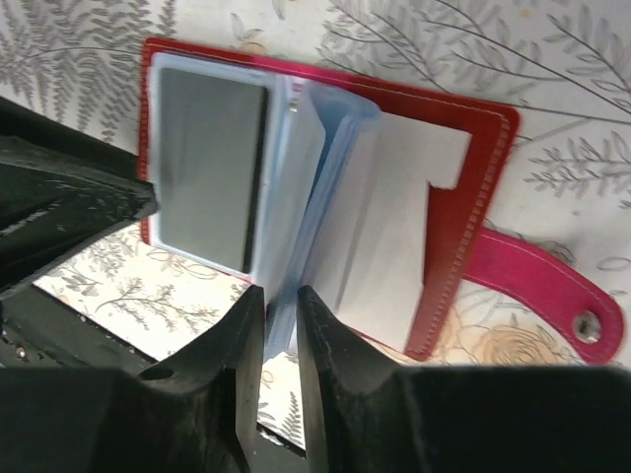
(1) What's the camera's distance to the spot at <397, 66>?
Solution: 15.1 centimetres
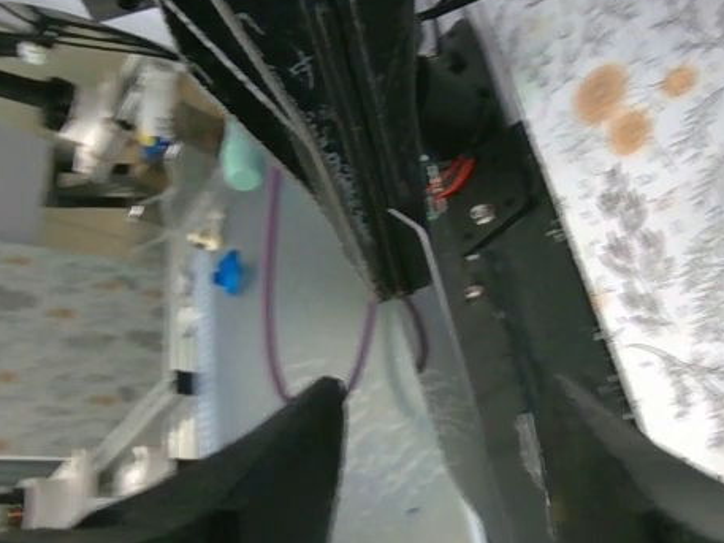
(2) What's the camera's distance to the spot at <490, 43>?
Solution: 52.8 centimetres
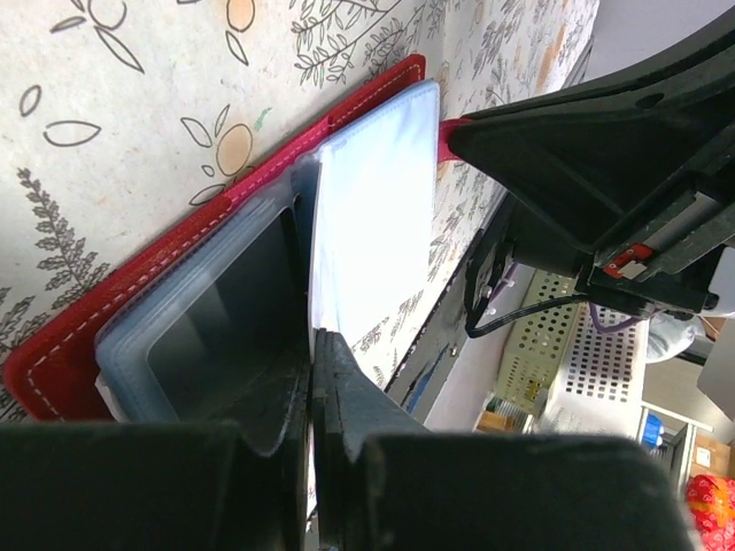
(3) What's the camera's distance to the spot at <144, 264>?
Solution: 9.7 centimetres
